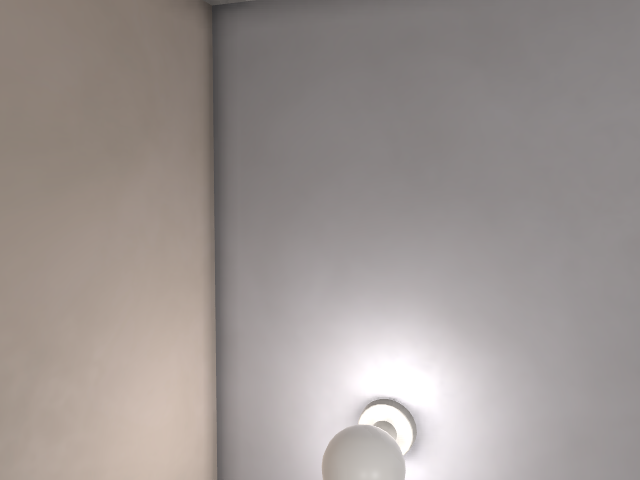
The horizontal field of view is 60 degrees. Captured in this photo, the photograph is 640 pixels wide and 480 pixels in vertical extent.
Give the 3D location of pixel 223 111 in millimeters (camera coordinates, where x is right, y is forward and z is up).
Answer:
(-156, 894, 207)

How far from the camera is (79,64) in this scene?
633mm

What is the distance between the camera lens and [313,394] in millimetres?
884

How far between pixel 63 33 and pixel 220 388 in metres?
0.60

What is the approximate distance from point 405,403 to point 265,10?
2.083 feet

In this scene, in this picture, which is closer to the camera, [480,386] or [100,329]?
[100,329]

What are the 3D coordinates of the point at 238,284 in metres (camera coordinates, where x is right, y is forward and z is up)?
(-0.134, 0.914, -0.073)

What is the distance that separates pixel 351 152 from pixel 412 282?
21.2cm

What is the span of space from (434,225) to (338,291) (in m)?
0.18

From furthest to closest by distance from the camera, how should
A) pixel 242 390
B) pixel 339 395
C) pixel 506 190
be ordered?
pixel 242 390 → pixel 339 395 → pixel 506 190

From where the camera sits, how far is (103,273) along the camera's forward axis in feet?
2.24

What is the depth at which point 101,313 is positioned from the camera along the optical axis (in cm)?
68.4

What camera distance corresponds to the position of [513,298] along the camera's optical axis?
762mm

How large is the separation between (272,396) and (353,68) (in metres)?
0.53

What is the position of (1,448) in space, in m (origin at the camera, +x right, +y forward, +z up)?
(-0.322, 0.560, -0.211)

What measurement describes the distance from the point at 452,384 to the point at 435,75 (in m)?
0.44

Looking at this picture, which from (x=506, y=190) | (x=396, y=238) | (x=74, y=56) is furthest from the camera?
(x=396, y=238)

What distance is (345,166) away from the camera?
32.68 inches

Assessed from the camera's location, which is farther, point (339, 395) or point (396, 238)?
point (339, 395)

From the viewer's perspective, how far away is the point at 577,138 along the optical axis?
716 millimetres

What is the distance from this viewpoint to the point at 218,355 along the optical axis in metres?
0.94

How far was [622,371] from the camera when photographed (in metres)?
0.72

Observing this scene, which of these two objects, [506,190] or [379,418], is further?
[379,418]
